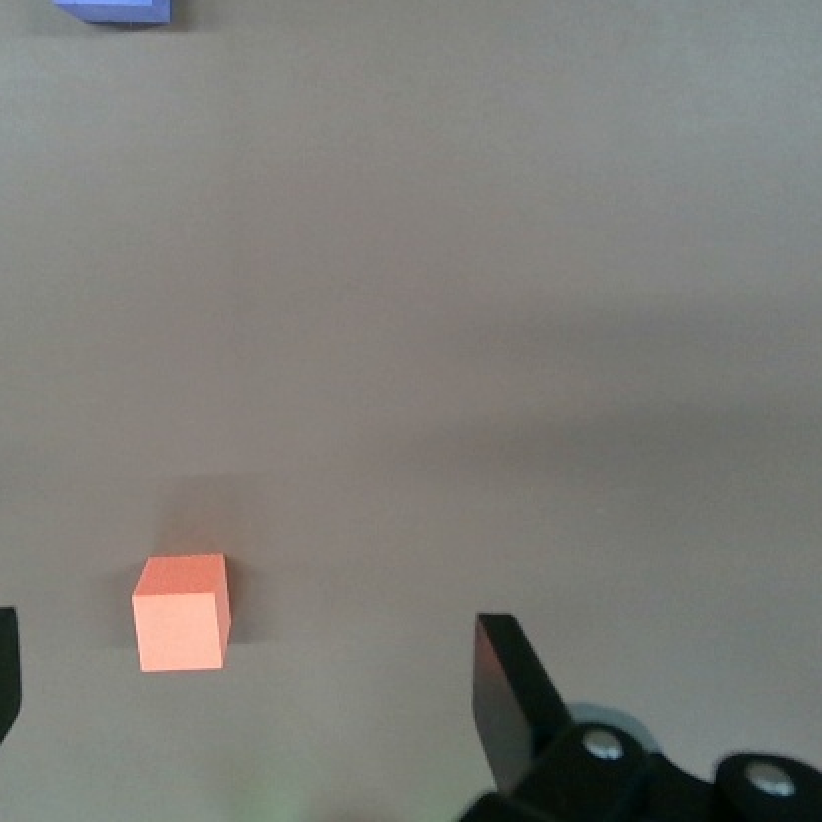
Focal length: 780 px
(1) After the wrist spins the camera 360 degrees about its viewing axis, where does the orange block seen at (182, 591) appear, left or right?
Solution: Left
(2) If the hand sits mid-frame, which side of it, left or right, has less room to spare because of the orange block seen at (182, 591)?
Solution: Left
